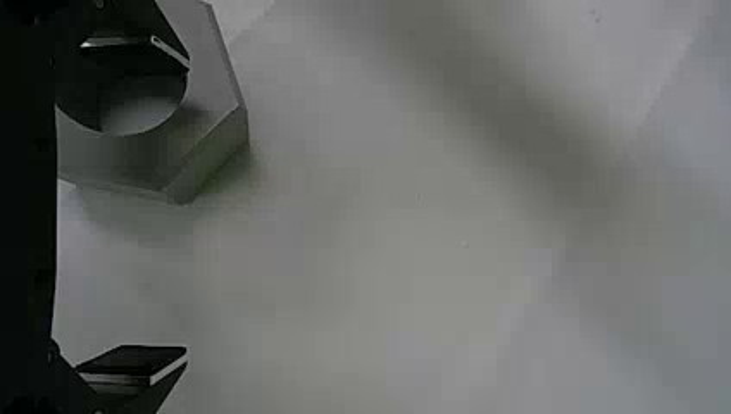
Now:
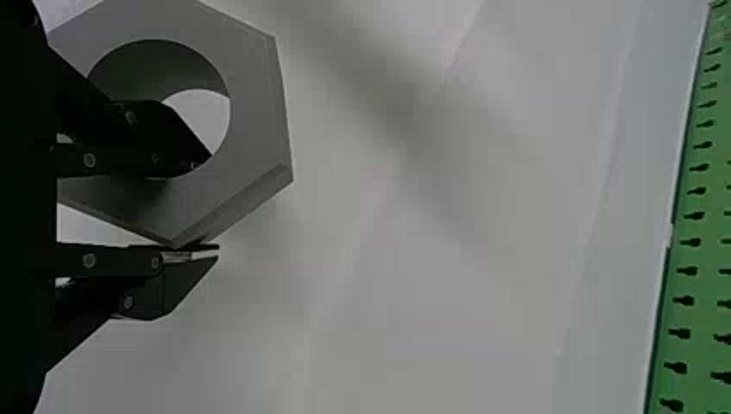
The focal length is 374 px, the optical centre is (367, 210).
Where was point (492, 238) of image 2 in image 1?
[687, 364]
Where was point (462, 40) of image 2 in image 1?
[663, 85]
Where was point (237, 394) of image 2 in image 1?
out of view
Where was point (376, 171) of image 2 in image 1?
[530, 257]
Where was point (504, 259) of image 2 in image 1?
[705, 398]
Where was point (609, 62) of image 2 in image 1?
out of view
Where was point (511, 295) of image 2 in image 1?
out of view
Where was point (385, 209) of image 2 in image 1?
[536, 309]
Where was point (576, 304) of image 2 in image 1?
out of view
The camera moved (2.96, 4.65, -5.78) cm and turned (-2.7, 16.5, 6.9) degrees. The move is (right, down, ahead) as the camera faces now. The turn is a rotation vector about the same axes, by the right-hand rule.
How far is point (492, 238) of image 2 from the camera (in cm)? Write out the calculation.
Same point in image 1: (687, 364)
Lens distortion: small
Corrected for the turn = (687, 364) rotated by (2.7, -16.5, -6.9) degrees = (542, 293)
Disparity in y = 293 - 238 = 55 px
Pixels from centre = 293 - 210 = 83 px
Depth = (focal length * move down - pixels from centre * move ahead) / disparity = (374 * 4.65 - 83 * (-5.78)) / 55 = (1739.1 - (-479.74)) / 55 = 2218.84 / 55 = 40.3 cm
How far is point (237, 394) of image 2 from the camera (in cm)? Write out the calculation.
Same point in image 1: out of view, so can't triangulate
Estimated depth ≈ 25.9 cm
